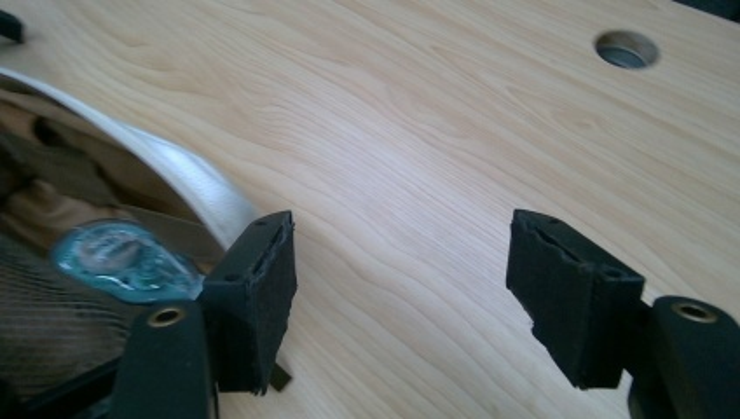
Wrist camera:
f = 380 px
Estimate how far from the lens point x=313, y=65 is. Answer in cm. The depth of point x=313, y=65 is 31.3 cm.
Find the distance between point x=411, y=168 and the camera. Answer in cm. Looking through the camera, point x=411, y=168 is about 25.7 cm away.
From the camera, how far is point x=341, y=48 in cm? The range from the camera to point x=341, y=48 is 32.2 cm.
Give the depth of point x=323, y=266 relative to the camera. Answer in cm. The estimated depth of point x=323, y=266 from the camera is 22.6 cm.
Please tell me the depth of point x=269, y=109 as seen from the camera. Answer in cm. The distance between the lens and point x=269, y=109 is 29.0 cm.
